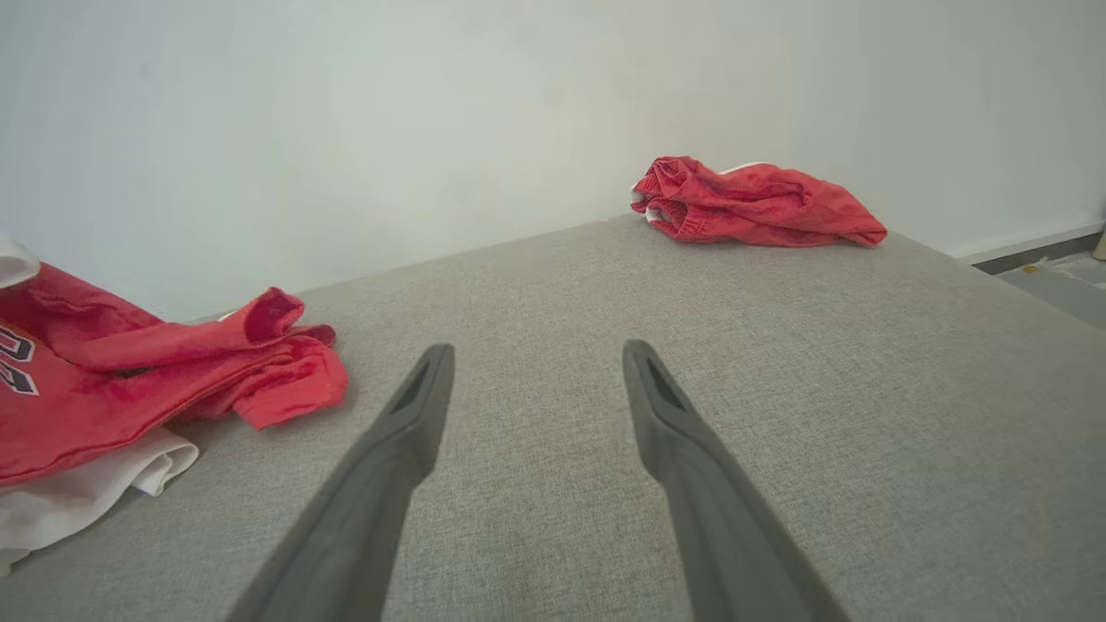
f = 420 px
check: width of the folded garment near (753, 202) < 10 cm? Yes
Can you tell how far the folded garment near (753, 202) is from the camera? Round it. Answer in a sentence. The distance between the lens and the folded garment near (753, 202) is 32 cm.
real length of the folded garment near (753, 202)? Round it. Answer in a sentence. The length of the folded garment near (753, 202) is about 20 cm.
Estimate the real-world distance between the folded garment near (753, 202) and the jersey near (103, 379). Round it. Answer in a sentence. The folded garment near (753, 202) and the jersey near (103, 379) are 44 cm apart.
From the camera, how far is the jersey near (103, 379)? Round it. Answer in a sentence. Measured from the camera, the jersey near (103, 379) is 23 cm away.
